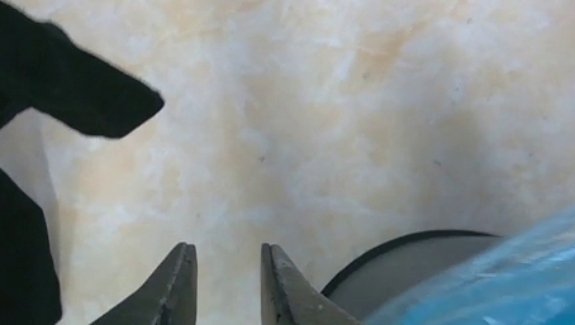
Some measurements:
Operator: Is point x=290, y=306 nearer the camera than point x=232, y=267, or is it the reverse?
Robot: point x=290, y=306
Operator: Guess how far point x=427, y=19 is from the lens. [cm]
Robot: 43.2
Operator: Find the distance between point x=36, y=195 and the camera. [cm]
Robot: 40.7
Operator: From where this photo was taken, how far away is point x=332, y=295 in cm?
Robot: 40.2
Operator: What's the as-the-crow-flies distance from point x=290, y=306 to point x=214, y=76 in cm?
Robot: 34.1
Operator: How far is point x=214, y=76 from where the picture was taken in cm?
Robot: 42.2
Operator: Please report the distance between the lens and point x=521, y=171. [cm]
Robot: 41.7
